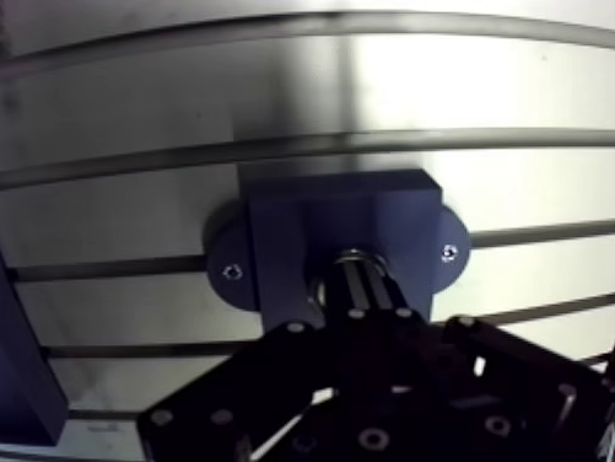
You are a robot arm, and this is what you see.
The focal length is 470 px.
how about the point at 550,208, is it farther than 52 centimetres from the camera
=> no
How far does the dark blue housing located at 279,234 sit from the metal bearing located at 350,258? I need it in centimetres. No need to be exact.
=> About 3 centimetres.
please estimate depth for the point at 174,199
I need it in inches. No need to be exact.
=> The point at 174,199 sits about 8 inches away.
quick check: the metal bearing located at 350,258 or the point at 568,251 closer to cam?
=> I'd say the metal bearing located at 350,258.
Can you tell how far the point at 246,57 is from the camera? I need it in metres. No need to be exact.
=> Its depth is about 0.17 metres.
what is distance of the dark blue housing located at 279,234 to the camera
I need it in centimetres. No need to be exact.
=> Around 18 centimetres.
